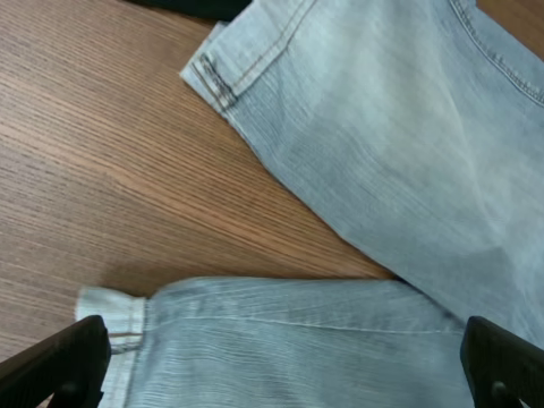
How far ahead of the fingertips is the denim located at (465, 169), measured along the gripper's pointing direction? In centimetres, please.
20.4 centimetres
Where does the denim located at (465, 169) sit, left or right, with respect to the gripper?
Right
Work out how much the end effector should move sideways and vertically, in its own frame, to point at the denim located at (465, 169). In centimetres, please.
Right by 14.1 centimetres, then down by 3.1 centimetres
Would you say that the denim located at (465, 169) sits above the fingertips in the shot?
Yes
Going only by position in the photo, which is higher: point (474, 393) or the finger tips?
The finger tips
